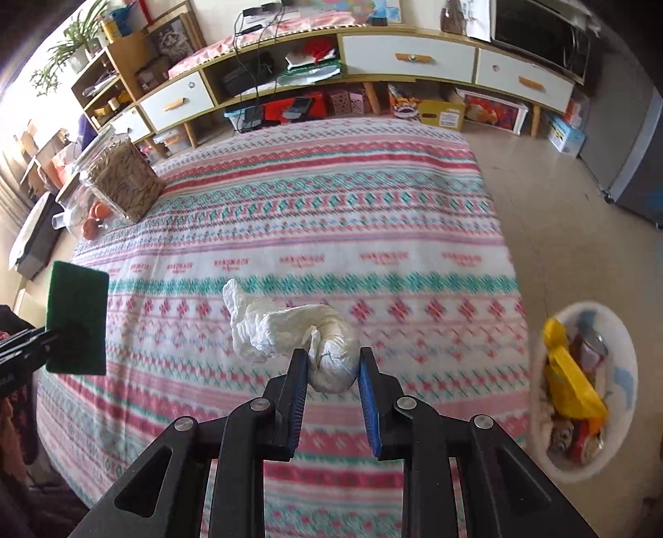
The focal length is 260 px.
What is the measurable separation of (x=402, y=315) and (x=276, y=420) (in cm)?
13.1

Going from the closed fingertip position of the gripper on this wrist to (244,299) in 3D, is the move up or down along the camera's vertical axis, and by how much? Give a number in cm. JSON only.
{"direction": "up", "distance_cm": 3.2}

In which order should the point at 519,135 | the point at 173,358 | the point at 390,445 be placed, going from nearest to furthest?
1. the point at 390,445
2. the point at 173,358
3. the point at 519,135

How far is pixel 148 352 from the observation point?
0.652ft

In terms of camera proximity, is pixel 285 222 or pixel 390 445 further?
pixel 285 222

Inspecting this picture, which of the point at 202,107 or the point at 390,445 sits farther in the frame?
the point at 202,107

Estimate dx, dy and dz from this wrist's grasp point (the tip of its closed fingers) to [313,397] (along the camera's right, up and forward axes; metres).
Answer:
(-0.014, -0.037, 0.036)

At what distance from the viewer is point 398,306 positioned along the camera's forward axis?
184mm

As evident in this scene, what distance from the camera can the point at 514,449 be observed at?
0.048 meters

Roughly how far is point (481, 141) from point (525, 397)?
966 mm

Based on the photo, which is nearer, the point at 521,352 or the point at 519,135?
the point at 521,352

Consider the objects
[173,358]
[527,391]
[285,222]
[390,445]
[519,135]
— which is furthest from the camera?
[519,135]

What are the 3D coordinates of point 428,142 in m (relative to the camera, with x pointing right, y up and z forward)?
(0.122, 0.191, 0.269)

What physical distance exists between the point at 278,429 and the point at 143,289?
10.16 inches

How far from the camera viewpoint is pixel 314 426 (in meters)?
0.156

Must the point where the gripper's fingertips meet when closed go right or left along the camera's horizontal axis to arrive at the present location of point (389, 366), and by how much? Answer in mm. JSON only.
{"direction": "right", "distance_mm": 37}

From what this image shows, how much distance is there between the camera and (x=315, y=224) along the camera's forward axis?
22.8 cm

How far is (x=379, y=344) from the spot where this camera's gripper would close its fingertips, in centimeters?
5.5

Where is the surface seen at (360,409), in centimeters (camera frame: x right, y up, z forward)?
(1.8, -7.9, 15.7)

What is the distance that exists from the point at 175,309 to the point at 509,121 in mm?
1267

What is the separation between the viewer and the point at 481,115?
736 mm

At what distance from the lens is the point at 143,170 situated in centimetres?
25.9

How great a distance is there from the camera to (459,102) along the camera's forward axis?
2.294 feet

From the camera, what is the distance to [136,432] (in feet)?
0.533

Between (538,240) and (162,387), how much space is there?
0.832 meters

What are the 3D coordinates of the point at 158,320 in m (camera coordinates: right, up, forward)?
(-0.176, -0.030, 0.212)
